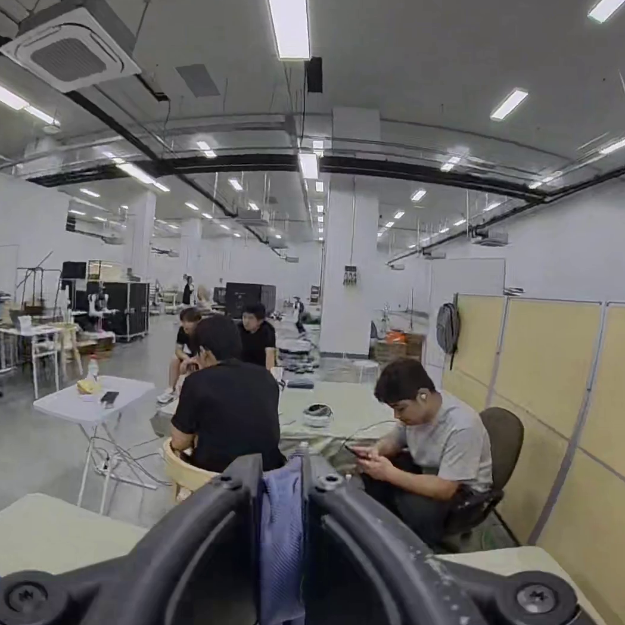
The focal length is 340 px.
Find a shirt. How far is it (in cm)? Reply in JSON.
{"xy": [227, 404], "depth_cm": 116.3}
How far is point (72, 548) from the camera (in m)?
0.76
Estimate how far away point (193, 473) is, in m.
1.04
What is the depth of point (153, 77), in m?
5.08
